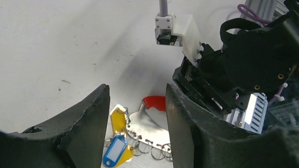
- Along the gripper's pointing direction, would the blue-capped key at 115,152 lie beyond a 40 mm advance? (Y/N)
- N.
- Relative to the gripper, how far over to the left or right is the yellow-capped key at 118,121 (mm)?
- Left: 33 mm.
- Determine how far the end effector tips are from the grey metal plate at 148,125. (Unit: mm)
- 236 mm.
